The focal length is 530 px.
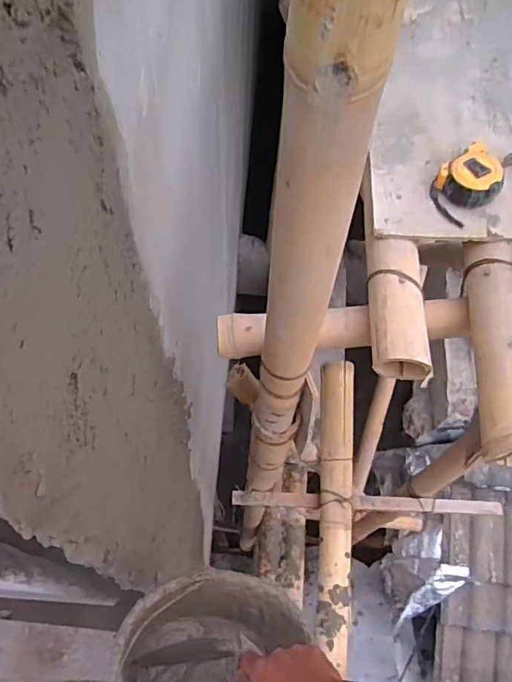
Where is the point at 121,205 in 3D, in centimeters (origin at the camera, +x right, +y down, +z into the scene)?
(-13.5, -13.4, 54.0)

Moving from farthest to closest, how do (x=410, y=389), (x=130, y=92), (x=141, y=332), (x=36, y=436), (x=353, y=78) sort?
1. (x=410, y=389)
2. (x=141, y=332)
3. (x=130, y=92)
4. (x=36, y=436)
5. (x=353, y=78)

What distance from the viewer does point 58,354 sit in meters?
0.40

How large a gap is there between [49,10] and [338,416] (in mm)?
1272

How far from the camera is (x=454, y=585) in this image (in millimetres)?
2156

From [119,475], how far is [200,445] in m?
0.95

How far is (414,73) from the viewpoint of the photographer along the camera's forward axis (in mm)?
872

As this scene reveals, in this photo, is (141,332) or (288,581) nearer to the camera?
(141,332)

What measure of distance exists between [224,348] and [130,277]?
0.18 m

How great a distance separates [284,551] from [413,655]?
31.53 inches

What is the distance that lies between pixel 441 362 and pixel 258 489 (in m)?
1.10

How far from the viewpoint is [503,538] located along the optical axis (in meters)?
2.16

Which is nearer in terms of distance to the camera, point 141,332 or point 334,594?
point 141,332

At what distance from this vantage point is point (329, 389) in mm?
1539

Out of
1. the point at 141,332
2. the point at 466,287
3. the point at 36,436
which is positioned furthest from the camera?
the point at 466,287

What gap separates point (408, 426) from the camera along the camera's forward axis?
2405mm

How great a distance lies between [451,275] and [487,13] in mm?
503

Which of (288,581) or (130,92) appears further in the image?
(288,581)

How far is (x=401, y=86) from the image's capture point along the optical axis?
0.86 metres

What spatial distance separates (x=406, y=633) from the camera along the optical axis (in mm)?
2258

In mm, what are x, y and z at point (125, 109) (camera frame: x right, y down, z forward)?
(-130, -229, 545)

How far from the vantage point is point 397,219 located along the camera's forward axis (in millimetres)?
737

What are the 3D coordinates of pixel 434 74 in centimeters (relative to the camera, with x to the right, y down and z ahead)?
(28.2, -42.0, 86.8)
